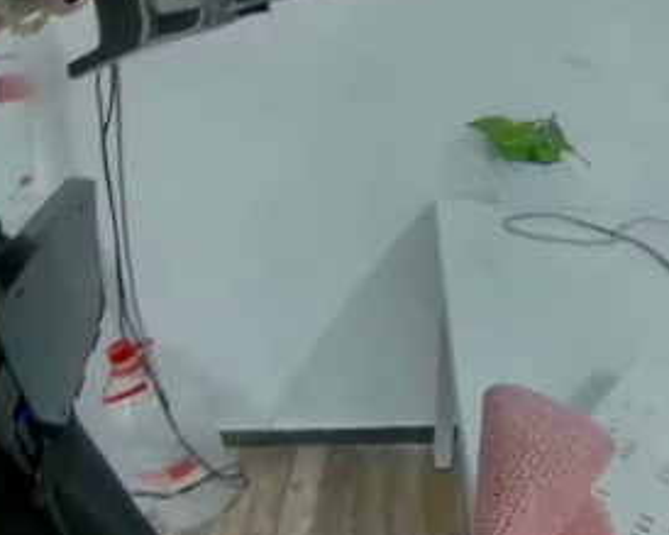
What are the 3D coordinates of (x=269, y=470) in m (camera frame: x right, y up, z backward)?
(-0.239, -0.595, -1.099)

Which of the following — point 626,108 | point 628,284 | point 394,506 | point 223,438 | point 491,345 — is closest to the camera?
point 491,345

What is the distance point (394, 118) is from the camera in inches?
29.67

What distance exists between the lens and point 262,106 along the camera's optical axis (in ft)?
2.644

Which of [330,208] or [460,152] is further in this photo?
[330,208]

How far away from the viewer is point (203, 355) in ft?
3.517

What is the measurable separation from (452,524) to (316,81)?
108.7 centimetres

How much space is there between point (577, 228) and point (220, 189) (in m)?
0.735

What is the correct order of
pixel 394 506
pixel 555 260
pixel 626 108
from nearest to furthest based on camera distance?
pixel 555 260 < pixel 626 108 < pixel 394 506

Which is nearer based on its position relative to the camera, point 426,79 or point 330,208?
point 426,79

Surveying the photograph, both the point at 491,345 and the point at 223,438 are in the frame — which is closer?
the point at 491,345

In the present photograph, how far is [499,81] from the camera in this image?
67.8cm

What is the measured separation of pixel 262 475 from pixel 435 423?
561 millimetres

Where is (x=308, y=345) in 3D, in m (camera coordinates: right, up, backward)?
(-0.071, -0.196, -0.996)

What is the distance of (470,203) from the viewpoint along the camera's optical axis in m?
0.721

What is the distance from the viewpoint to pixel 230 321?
1010 mm

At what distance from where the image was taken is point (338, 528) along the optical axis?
34.22 inches

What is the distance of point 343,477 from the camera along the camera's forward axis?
1020 mm

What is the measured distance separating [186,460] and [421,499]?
62.8 cm

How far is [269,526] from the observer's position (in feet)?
3.011

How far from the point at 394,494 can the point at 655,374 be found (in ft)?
3.103

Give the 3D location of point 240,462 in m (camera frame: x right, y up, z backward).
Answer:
(-0.337, -0.583, -1.142)

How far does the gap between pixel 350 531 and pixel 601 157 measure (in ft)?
3.648
